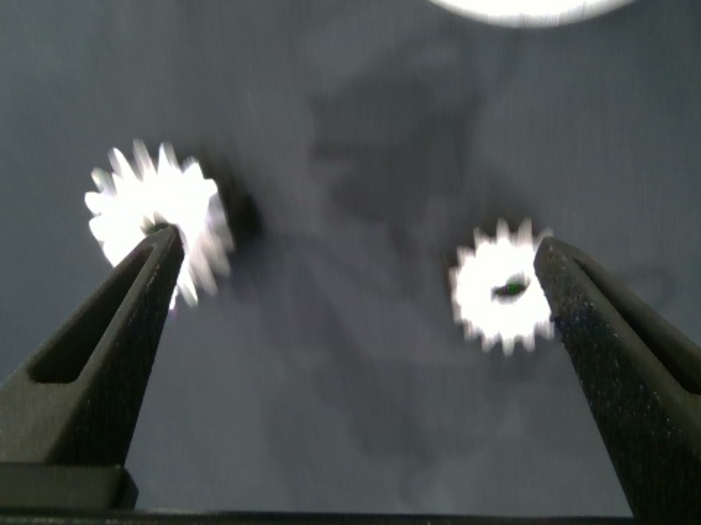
pixel (433, 180) camera depth (centimetres) = 18.1
the larger gear located at (154, 212) camera depth (centimetres) = 15.8
pixel (405, 286) camera depth (centimetres) = 19.5
